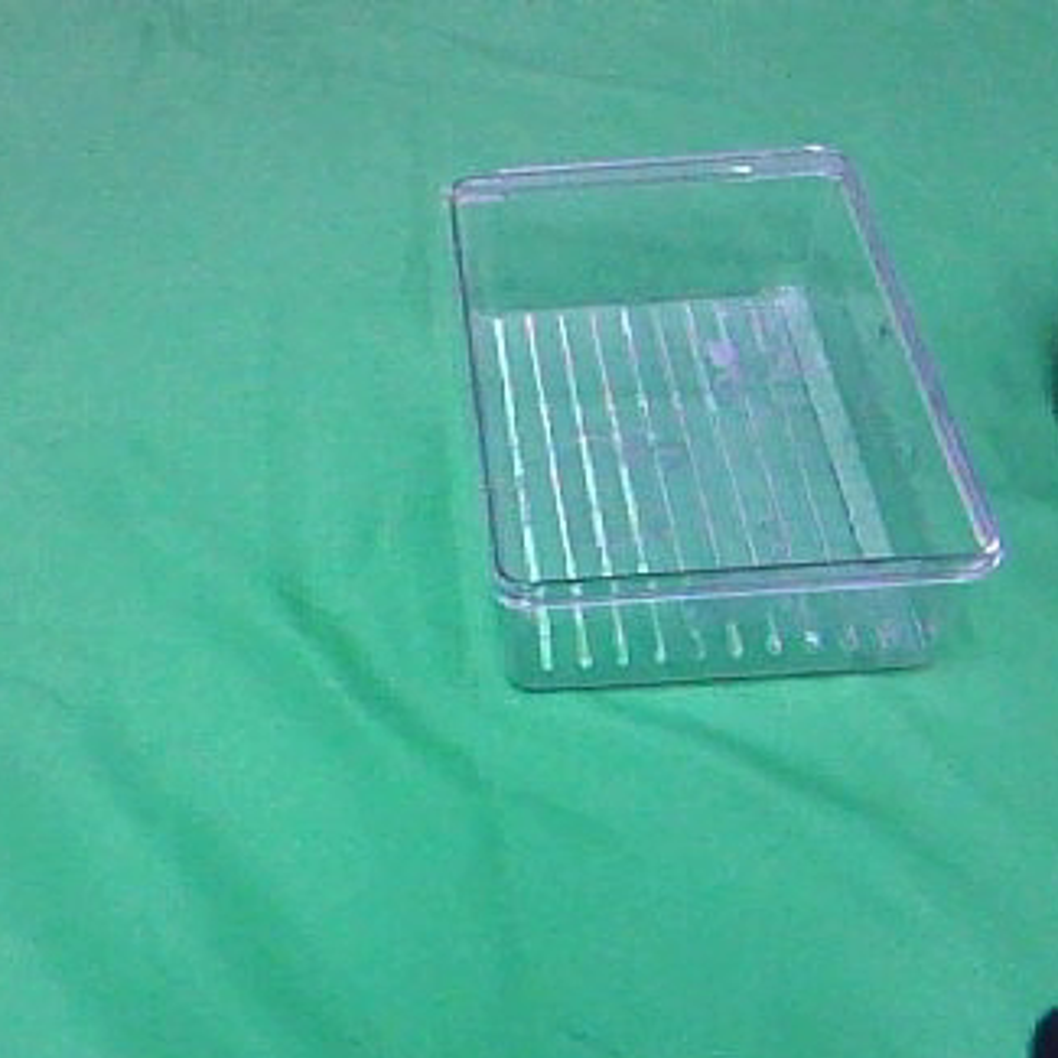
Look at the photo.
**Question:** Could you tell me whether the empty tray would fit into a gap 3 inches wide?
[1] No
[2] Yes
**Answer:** [1]

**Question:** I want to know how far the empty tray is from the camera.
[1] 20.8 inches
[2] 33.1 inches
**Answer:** [1]

